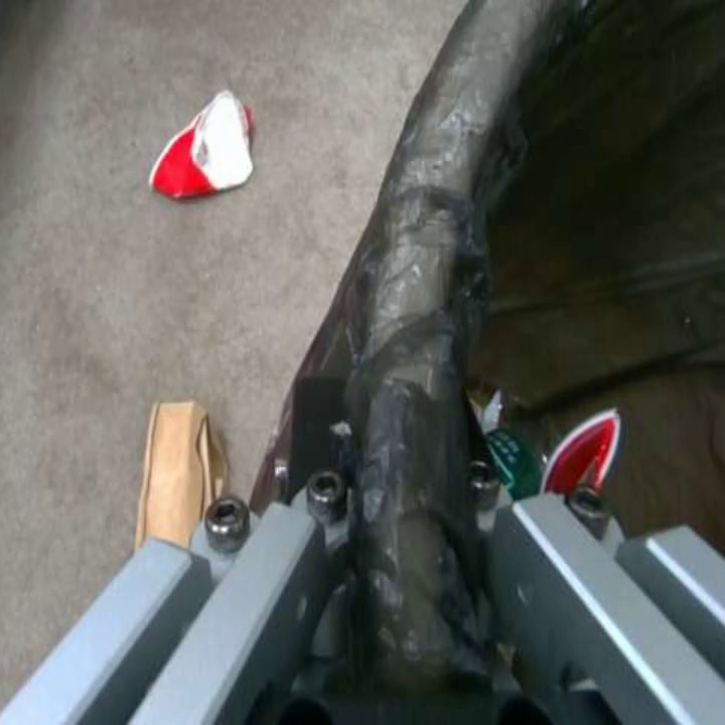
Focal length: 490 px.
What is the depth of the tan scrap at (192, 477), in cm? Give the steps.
Physical size ~ 8.2 cm
Edge pixels: (143, 472), (228, 482)
Apparent size = sqrt((228 - 143)**2 + (482 - 472)**2) = 86 px
Distance = focal length * physical size / apparent size = 490 * 8.2 / 86 = 46.7 cm
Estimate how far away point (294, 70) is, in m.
0.777
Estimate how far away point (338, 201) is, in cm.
65.7
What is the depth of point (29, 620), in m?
0.453
